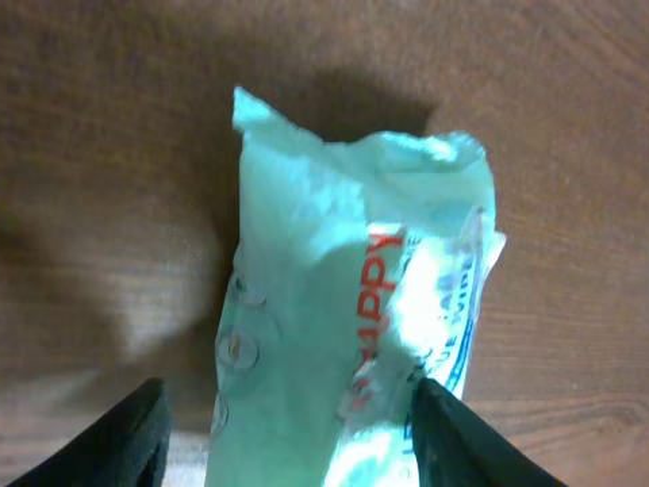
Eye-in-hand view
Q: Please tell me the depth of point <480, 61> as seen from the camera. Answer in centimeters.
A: From where the picture was taken, point <480, 61> is about 14.1 centimeters away.
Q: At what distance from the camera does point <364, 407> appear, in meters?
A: Point <364, 407> sits 0.089 meters from the camera.
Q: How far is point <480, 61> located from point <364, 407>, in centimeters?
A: The segment joining point <480, 61> and point <364, 407> has a length of 11.1 centimeters.
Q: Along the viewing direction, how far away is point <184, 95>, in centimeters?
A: Looking through the camera, point <184, 95> is about 9.2 centimeters away.
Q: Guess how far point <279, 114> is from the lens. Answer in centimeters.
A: In camera coordinates, point <279, 114> has a depth of 10.6 centimeters.
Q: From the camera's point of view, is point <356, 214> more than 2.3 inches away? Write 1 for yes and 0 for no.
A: 1
